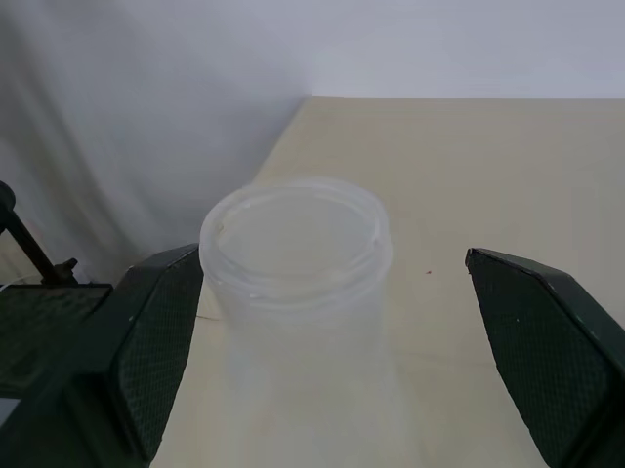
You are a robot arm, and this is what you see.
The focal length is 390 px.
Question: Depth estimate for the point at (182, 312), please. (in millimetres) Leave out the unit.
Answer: 83

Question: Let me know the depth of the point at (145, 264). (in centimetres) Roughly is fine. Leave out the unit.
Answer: 8

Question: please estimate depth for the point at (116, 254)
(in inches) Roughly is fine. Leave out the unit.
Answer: 39

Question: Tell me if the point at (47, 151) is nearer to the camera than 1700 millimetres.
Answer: Yes.

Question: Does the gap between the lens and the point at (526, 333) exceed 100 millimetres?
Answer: No.

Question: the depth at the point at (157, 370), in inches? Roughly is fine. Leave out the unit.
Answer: 3

